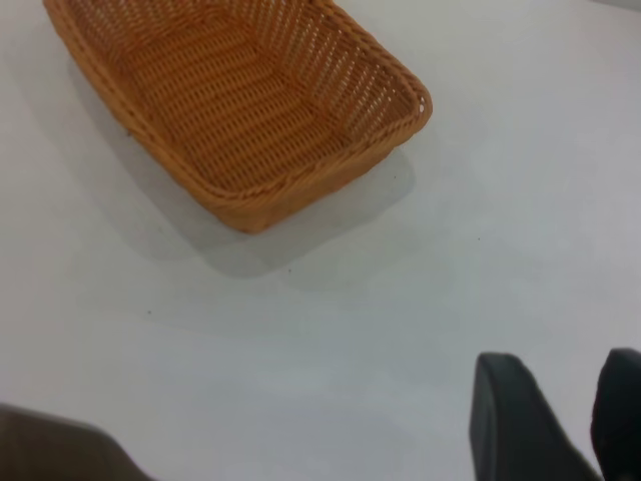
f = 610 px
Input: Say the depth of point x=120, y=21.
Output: It's roughly 54.5 cm from the lens.
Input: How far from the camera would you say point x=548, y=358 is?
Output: Point x=548, y=358 sits about 45.7 cm away.
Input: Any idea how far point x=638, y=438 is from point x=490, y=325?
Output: roughly 36.3 cm
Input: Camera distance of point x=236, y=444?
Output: 40.8 cm or so.
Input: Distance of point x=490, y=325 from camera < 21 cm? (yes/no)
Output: No
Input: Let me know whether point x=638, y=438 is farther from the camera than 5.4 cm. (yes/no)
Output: Yes
